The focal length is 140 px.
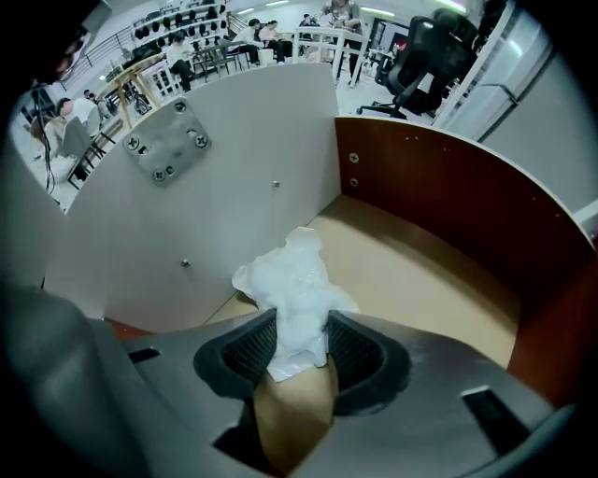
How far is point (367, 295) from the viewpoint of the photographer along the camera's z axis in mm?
120

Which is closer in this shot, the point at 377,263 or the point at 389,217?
the point at 377,263

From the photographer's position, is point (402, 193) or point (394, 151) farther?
point (402, 193)

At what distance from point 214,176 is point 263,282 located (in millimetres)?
92

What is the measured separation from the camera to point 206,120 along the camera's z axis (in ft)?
0.22

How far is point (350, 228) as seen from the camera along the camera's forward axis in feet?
0.54

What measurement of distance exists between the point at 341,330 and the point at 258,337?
5.6cm

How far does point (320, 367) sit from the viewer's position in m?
0.10

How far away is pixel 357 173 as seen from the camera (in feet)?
0.52

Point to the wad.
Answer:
[294,285]

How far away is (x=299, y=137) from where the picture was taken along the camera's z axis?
4.72 inches

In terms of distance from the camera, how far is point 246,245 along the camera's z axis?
126 millimetres

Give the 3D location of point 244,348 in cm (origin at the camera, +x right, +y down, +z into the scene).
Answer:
(-3.3, 6.4, 6.7)

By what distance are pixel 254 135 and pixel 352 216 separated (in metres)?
0.14

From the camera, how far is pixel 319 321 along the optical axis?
4.05 inches

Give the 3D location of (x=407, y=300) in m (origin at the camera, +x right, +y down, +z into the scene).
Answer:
(0.100, 0.058, 0.108)

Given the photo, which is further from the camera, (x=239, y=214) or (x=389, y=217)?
(x=389, y=217)

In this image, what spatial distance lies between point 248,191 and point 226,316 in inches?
4.78
